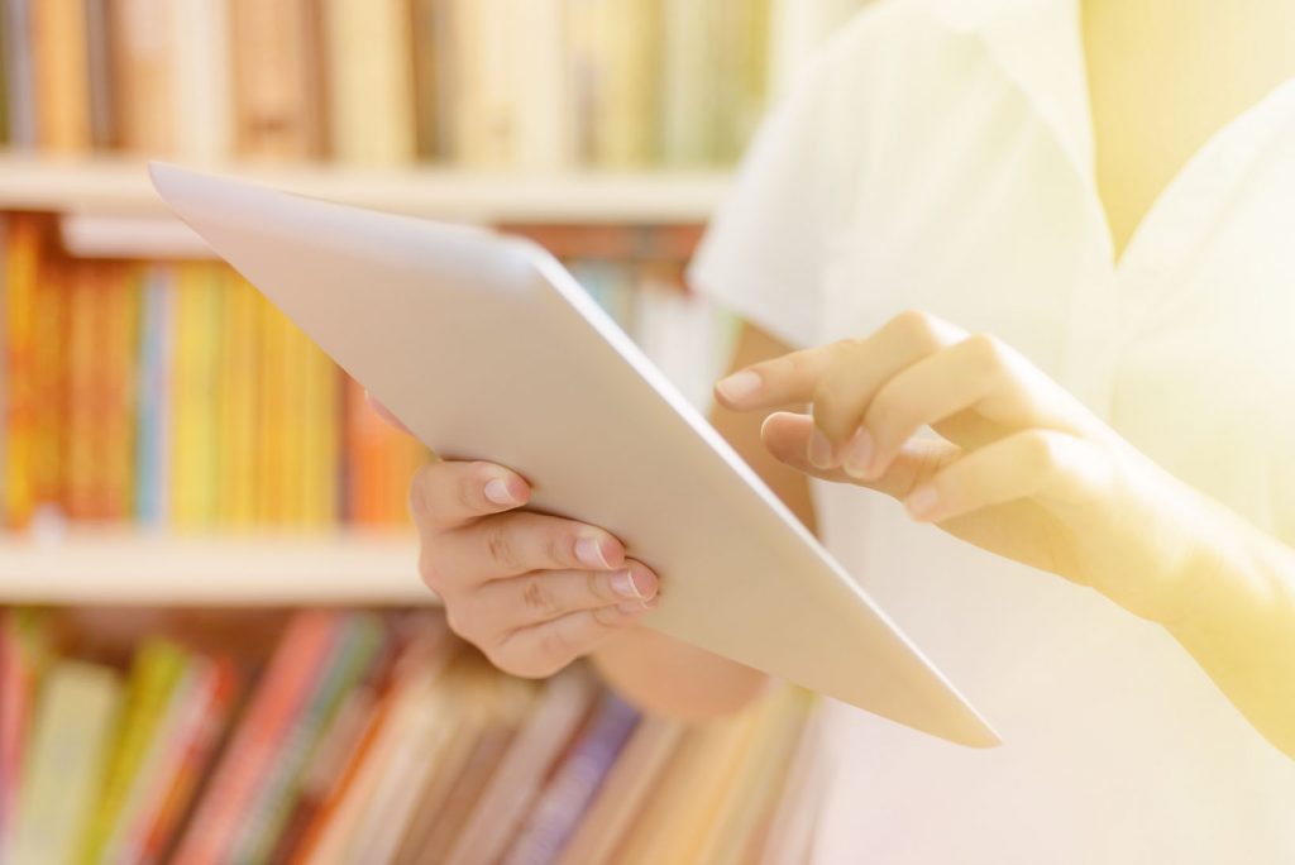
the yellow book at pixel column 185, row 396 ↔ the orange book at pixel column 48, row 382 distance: 0.10 metres
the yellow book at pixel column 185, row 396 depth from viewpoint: 1.38 metres
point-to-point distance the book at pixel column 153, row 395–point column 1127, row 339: 0.80 metres
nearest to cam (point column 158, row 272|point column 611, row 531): point column 611, row 531
